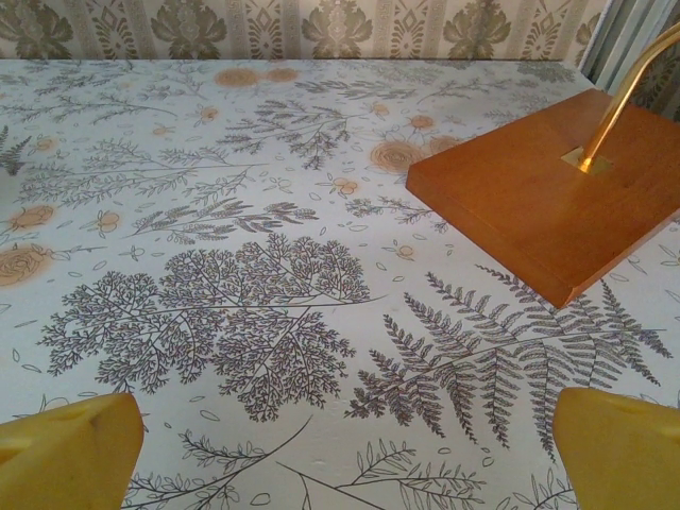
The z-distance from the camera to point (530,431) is 17 cm.
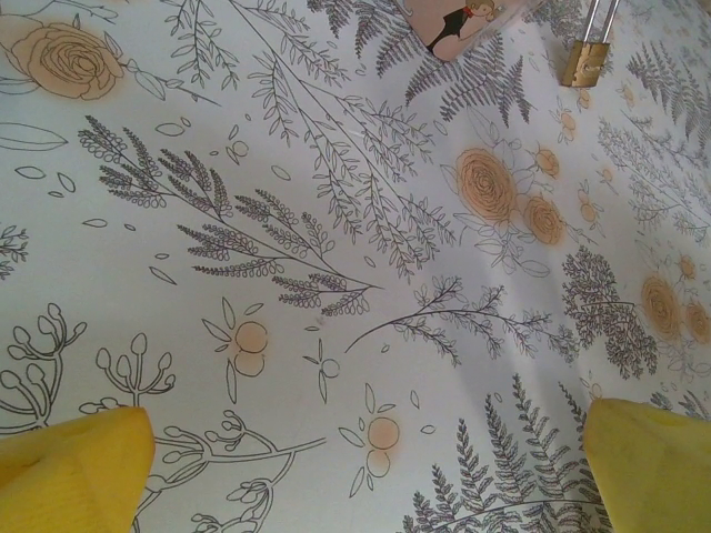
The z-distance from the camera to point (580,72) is 27 cm.
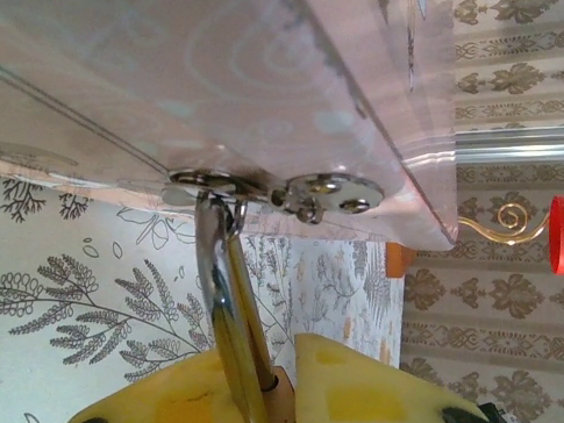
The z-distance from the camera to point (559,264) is 46 cm.
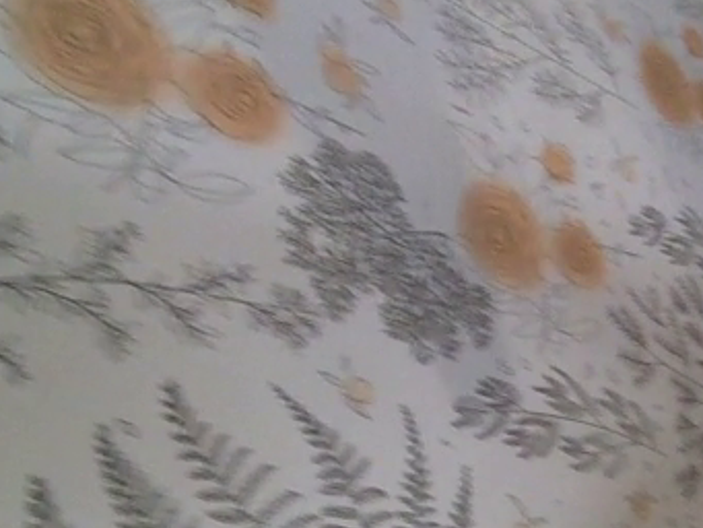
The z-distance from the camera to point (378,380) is 23 cm.
